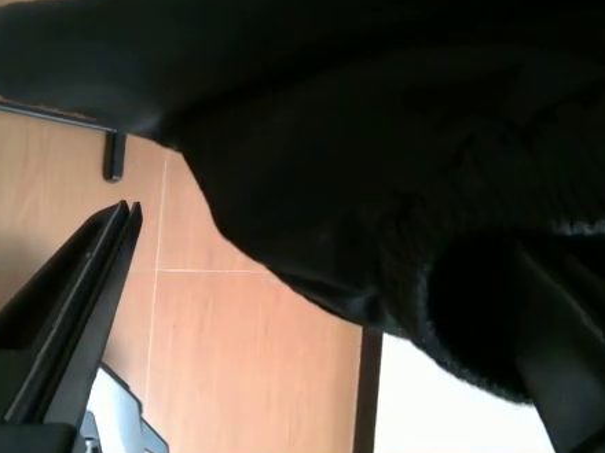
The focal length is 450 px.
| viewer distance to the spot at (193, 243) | 1.20 metres. |
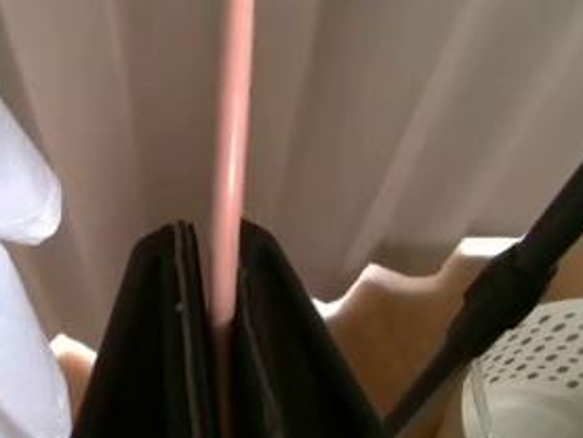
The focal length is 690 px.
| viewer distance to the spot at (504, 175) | 1.13 metres. |
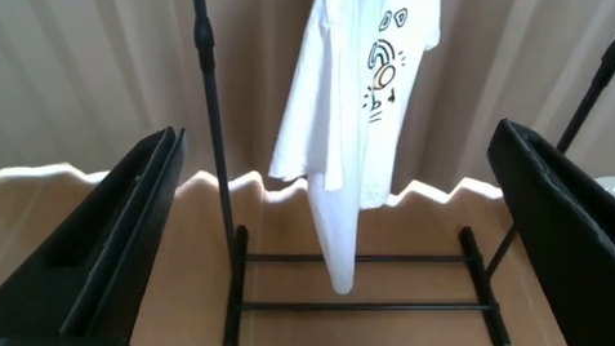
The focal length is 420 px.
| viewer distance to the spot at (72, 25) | 1.07 metres. |
